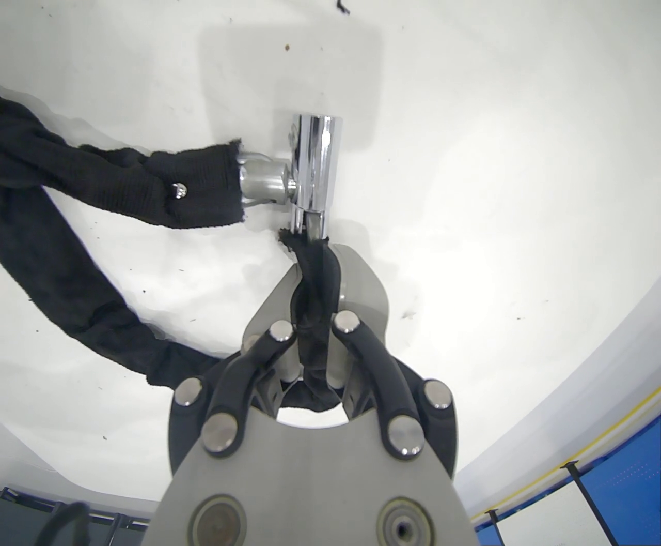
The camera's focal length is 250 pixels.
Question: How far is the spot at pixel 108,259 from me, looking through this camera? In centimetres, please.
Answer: approximately 13.5 cm

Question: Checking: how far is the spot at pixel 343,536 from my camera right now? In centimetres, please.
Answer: approximately 4.2 cm

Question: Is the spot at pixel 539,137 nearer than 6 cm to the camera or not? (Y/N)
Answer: N

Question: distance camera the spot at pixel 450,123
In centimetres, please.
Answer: approximately 10.0 cm

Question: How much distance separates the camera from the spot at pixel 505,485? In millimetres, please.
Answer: approximately 2194 mm

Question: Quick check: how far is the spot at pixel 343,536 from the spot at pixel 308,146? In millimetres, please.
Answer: approximately 108 mm

